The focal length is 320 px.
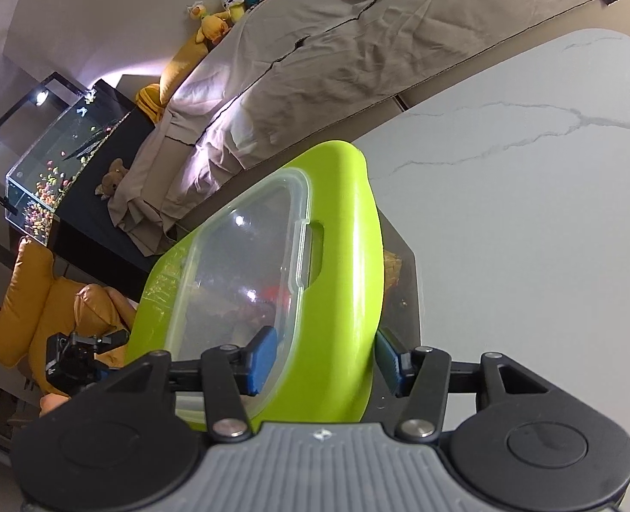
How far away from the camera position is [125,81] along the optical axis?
1.553 metres

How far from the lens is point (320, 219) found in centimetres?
17.4

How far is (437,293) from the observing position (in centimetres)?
29.0

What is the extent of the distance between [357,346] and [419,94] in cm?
89.9

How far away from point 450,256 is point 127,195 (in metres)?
1.370

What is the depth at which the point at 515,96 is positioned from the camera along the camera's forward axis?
0.332 m

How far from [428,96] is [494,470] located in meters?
0.966

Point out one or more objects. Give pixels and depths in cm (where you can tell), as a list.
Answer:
- white marble table [537, 227]: 24.4 cm
- yellow armchair [35, 296]
- grey cover [365, 56]: 74.8 cm
- dark cabinet [65, 159]: 127.9 cm
- clear lid [241, 271]

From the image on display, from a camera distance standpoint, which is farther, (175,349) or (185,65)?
(185,65)

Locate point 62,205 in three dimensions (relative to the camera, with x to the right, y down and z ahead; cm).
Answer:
(-119.6, -24.0, 113.8)

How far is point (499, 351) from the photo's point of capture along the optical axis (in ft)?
0.723

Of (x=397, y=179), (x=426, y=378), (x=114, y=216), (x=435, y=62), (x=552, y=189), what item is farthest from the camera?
(x=114, y=216)

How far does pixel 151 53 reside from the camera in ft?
4.675

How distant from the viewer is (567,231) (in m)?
0.218

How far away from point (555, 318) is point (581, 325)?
0.081 feet

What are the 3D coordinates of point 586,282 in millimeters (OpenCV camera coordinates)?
(221, 21, 188)

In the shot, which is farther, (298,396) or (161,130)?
(161,130)

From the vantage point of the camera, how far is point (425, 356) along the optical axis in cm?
9.3
